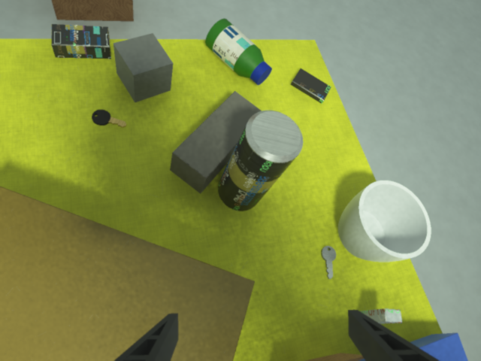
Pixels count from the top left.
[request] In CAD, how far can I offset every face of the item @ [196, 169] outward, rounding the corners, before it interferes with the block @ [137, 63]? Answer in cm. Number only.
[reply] 7.5
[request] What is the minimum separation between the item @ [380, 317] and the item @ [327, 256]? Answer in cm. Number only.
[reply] 4.5
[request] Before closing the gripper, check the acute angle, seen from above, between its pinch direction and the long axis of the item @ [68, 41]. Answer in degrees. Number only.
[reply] 11
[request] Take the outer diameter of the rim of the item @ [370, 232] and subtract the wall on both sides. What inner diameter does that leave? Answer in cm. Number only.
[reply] 8.0
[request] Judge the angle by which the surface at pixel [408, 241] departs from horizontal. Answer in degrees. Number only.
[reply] 83
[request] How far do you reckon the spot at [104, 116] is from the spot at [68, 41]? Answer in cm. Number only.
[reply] 10.5
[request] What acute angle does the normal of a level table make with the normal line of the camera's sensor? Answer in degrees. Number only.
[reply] 28
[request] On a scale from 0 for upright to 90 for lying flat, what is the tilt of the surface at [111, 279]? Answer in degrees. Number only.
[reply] 90
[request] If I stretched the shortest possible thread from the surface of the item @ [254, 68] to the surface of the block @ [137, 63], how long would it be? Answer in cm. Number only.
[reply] 7.7
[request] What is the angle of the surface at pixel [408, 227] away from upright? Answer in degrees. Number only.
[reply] 7
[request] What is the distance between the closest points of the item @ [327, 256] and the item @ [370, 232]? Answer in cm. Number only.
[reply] 1.4
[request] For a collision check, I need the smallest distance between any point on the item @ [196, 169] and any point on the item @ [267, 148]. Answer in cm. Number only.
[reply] 0.7
